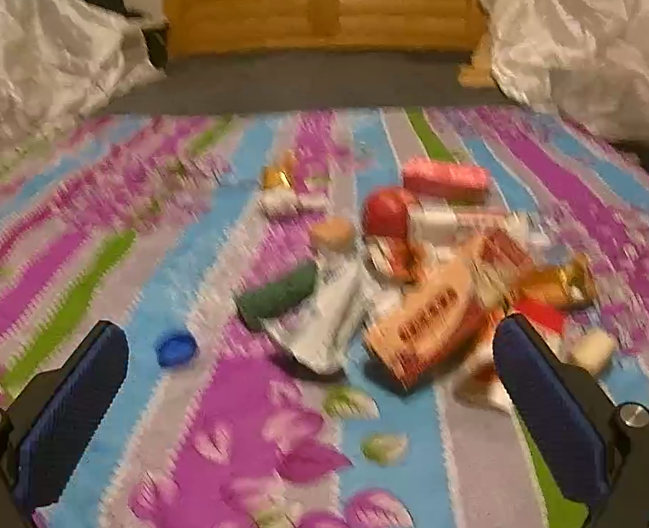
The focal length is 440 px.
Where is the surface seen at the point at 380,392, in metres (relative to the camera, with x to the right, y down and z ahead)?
(0.046, 0.105, 0.349)

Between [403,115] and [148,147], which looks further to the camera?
[403,115]

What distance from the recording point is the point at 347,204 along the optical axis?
63.1cm

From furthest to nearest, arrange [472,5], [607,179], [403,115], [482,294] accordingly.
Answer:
[472,5] > [403,115] > [607,179] > [482,294]

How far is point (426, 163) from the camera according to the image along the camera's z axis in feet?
2.182

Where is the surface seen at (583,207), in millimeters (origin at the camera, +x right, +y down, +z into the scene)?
(387, -73, 577)

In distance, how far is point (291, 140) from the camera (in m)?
0.861

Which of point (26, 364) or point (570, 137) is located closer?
point (26, 364)

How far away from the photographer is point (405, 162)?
0.752 m

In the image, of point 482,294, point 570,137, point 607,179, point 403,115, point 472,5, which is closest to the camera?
point 482,294

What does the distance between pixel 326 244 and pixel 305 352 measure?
0.549 ft

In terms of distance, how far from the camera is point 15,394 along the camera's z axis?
320 millimetres

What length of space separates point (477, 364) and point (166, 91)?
4.436 ft

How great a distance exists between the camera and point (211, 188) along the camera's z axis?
2.235ft

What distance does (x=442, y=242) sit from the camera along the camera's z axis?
501 millimetres

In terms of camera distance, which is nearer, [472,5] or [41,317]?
[41,317]

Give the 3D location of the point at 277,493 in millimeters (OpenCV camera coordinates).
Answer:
(-30, 153, 264)

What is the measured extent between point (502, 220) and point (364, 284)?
0.652ft

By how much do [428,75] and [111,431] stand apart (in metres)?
1.369

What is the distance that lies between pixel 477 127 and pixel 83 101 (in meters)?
1.267

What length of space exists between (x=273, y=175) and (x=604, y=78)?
111.5 centimetres

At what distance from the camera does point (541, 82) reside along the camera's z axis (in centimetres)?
112.1

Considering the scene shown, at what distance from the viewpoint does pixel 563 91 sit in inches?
44.15
